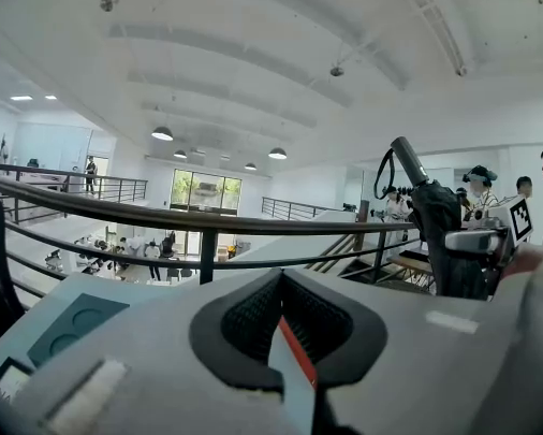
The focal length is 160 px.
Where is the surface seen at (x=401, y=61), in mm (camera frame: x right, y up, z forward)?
(2239, 2544, 1462)

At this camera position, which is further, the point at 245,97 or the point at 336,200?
the point at 336,200

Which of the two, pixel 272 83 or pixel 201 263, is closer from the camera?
pixel 201 263

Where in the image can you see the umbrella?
(434,231)

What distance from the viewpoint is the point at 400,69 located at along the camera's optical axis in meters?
1.62

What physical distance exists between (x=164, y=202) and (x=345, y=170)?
21.871 feet

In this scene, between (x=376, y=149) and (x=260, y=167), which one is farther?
(x=260, y=167)

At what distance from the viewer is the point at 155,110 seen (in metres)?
3.52

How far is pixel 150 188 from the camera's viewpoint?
5.57 m

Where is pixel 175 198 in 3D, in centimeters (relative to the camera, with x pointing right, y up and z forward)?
(-388.8, 68.2, 599.5)

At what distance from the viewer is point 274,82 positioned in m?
2.83

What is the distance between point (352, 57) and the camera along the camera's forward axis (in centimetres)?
174.7

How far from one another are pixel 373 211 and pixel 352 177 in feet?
4.13

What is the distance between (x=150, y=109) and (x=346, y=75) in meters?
5.29

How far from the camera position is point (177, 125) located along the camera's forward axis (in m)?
4.45

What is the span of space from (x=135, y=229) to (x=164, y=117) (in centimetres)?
442.4

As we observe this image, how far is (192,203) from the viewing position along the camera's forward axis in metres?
6.12

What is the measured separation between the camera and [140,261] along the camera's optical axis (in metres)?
0.60
